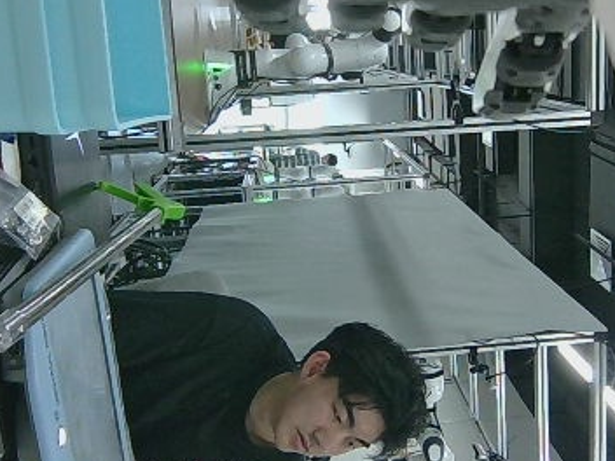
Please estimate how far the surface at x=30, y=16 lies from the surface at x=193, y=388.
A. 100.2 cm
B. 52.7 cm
A. 100.2 cm
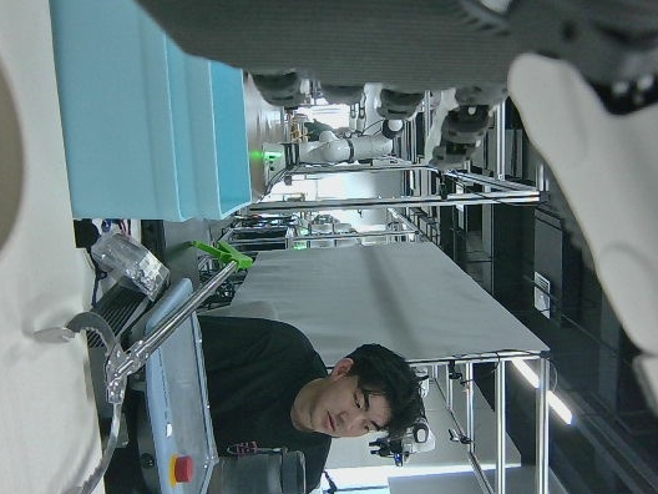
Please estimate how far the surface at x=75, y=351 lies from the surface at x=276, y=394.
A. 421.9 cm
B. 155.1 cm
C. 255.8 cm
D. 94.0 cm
D. 94.0 cm
